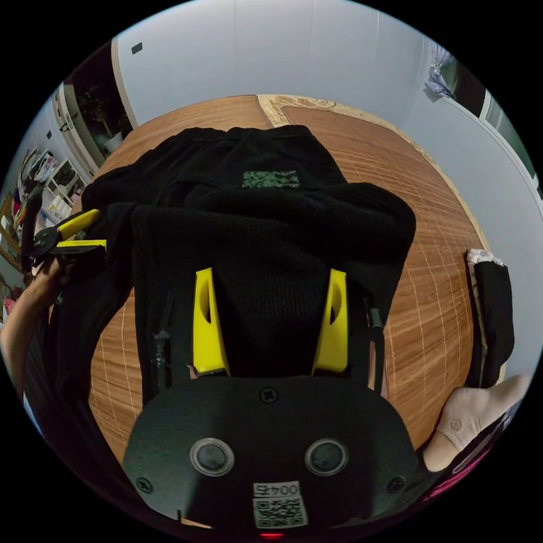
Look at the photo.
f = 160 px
Prompt: How far does the camera sit from the spot at pixel <302, 183> (metres)? Return JSON.
Response: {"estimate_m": 0.219}

Prompt: What's the camera's distance to the spot at pixel <345, 147> (metres)? Return JSON.
Response: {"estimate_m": 0.309}

Prompt: Please determine how far apart the spot at pixel <162, 194> and the spot at pixel <302, 183> are. Use metres. Return JSON.
Response: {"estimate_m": 0.239}

